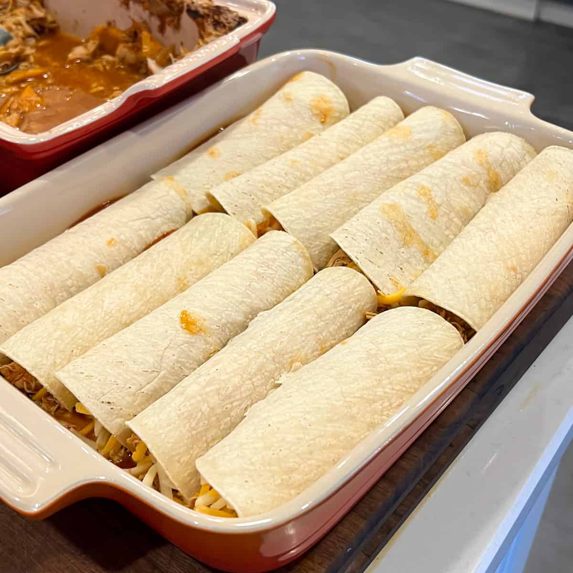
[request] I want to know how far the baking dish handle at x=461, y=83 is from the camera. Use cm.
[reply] 68.3 centimetres.
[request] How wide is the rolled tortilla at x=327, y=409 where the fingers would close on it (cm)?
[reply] 4.4 centimetres.
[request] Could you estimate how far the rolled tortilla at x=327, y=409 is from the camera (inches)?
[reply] 19.2 inches.
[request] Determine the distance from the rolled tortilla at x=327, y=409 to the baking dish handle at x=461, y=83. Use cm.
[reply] 28.8 centimetres.
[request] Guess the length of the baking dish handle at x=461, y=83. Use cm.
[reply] 9.9 centimetres.
